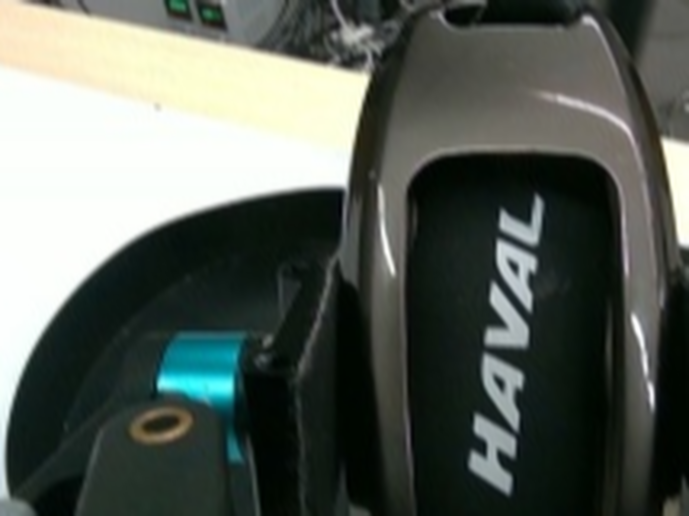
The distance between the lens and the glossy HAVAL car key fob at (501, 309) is 82 millimeters.
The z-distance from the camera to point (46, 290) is 285 millimeters.
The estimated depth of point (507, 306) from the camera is 82 millimeters.
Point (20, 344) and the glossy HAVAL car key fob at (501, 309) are 232 millimeters apart.
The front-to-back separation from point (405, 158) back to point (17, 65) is 346 millimeters.
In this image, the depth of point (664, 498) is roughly 78 millimeters.
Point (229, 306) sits 267 millimeters from the camera.
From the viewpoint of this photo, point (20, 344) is 269 millimeters away.
